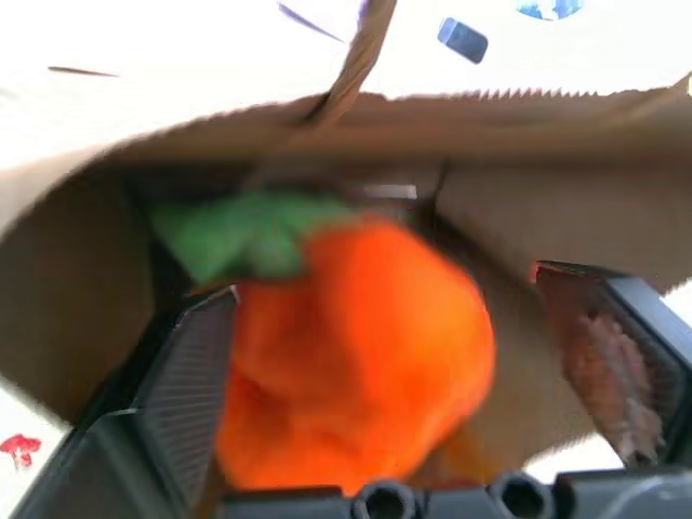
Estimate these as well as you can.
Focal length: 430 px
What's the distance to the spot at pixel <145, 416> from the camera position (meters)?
Depth: 0.063 m.
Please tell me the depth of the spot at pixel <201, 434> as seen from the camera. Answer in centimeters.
Maybe 8.0 cm.
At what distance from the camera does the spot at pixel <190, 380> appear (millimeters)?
78 mm.
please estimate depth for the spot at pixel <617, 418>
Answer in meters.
I'd say 0.073 m.
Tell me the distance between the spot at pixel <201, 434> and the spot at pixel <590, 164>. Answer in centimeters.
Roughly 14.0 cm.
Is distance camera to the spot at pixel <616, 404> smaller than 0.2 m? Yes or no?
yes
